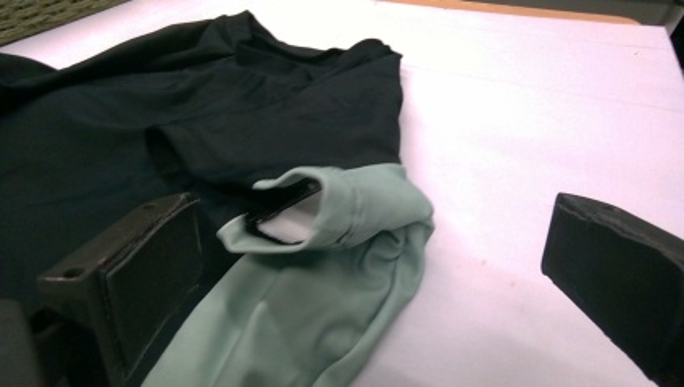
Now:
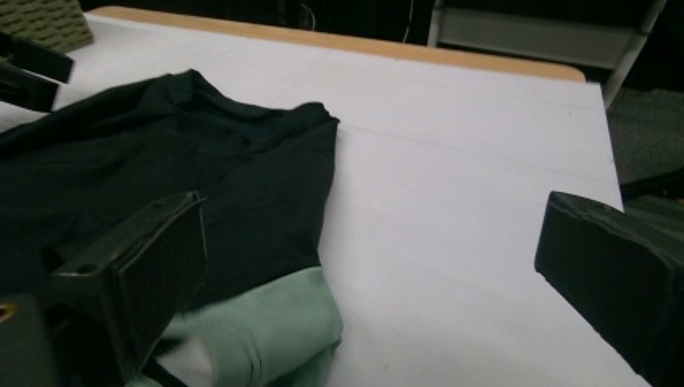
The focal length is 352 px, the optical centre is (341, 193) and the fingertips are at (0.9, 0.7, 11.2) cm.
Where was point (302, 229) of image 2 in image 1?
[380, 132]
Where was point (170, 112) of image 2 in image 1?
[229, 51]
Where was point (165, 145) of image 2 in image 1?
[231, 77]
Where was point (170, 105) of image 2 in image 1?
[228, 45]
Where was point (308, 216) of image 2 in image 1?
[385, 123]
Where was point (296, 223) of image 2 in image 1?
[373, 127]
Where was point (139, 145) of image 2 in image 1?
[208, 76]
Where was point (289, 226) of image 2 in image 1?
[367, 129]
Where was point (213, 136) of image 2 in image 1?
[277, 69]
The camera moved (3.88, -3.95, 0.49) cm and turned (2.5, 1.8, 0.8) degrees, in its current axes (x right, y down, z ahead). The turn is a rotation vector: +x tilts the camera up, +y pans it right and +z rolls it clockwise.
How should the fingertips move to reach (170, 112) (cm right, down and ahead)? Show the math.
Match in image 1: (229, 51)
Lens distortion: small
Corrected for the turn = (229, 51) rotated by (-2.5, -1.8, -0.8) degrees = (217, 69)
Disparity in x = 217 - 170 = 47 px
Pixels from centre = 217 - 341 = -124 px
Depth = (focal length * move right - pixels from centre * move ahead) / disparity = (352 * 3.88 - (-124) * 0.49) / 47 = (1365.76 - (-60.76)) / 47 = 1426.52 / 47 = 30.4 cm
Right of the camera ~ -14.9 cm
Down from the camera ~ -7.1 cm
Offset = (right, down, depth) - fingertips = (-14.9, -7.1, 30.4) - (0.9, 0.7, 11.2) = (-15.8, -7.8, 19.2) cm
Is that point where the fingertips would close? no
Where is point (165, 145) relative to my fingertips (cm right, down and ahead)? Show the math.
Match in image 1: (231, 77)
Lens distortion: small
Corrected for the turn = (231, 77) rotated by (-2.5, -1.8, -0.8) degrees = (219, 94)
Disparity in x = 219 - 165 = 54 px
Pixels from centre = 219 - 341 = -122 px
Depth = (focal length * move right - pixels from centre * move ahead) / disparity = (352 * 3.88 - (-122) * 0.49) / 54 = (1365.76 - (-59.78)) / 54 = 1425.54 / 54 = 26.4 cm
Right of the camera ~ -13.3 cm
Down from the camera ~ -3.6 cm
Offset = (right, down, depth) - fingertips = (-13.3, -3.6, 26.4) - (0.9, 0.7, 11.2) = (-14.2, -4.3, 15.2) cm
Is that point where the fingertips would close? no
